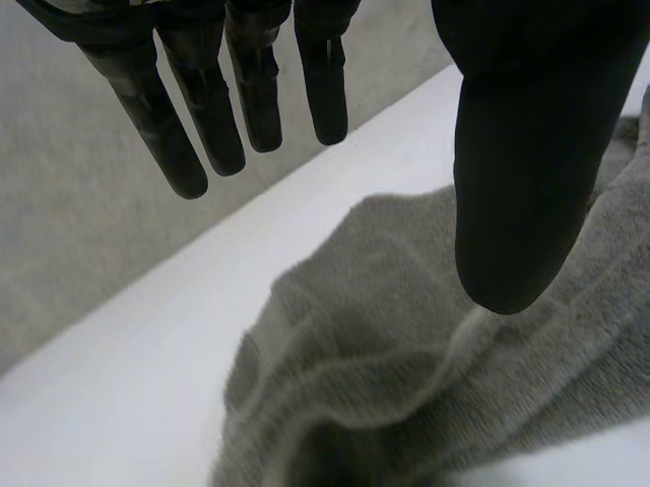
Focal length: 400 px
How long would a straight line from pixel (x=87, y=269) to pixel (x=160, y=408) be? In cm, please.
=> around 38.2 cm
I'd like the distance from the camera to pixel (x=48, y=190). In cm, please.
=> around 59.8 cm
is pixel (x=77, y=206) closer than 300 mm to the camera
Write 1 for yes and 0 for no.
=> 0
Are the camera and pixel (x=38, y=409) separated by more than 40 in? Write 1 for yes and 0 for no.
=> 0
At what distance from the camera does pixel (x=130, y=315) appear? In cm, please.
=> around 58.0 cm
